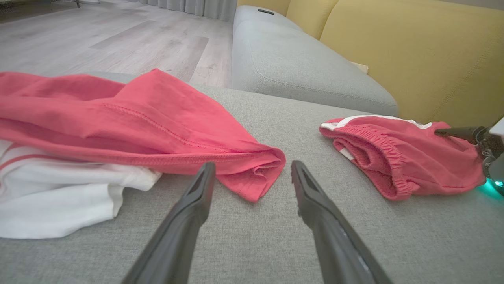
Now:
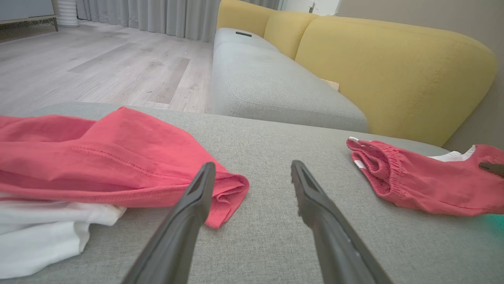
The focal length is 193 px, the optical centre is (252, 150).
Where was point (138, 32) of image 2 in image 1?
[157, 10]
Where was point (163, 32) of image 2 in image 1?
[182, 10]
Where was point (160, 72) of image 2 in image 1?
[179, 51]
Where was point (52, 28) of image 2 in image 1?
[74, 4]
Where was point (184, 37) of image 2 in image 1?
[203, 15]
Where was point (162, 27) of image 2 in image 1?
[181, 5]
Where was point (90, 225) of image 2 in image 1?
[125, 188]
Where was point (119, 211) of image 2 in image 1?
[155, 176]
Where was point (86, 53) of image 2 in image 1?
[106, 29]
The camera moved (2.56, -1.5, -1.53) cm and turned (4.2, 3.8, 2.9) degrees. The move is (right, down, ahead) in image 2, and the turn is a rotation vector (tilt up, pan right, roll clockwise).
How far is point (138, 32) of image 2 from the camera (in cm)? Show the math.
Match in image 1: (157, 10)
Lens distortion: too large to triangulate
Depth by eye ~ 274.2 cm
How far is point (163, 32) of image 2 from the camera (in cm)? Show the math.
Match in image 1: (182, 10)
Lens distortion: small
Corrected for the turn = (182, 10) rotated by (-4.2, -3.8, -2.9) degrees = (164, 31)
Parallax in x = 164 - 163 = 1 px, too small to triangulate
Depth by eye ~ 308.4 cm
